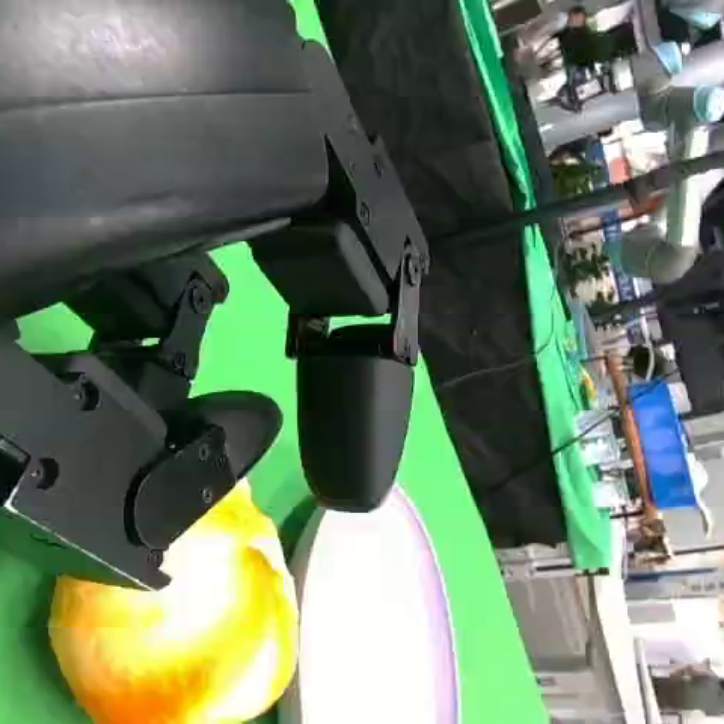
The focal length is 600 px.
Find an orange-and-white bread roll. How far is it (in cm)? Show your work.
Position in the image: (192, 652)
Opposite edges: (72, 691), (290, 577)
Span in pixels = √((290 - 72)² + (691 - 577)²) = 246 px
Physical span ≈ 7.2 cm
Distance = focal length · physical span / span in pixels = 600 · 7.2 / 246 = 17.6 cm
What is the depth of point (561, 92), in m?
1.532
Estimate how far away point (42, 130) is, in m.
0.059
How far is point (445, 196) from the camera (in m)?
0.956
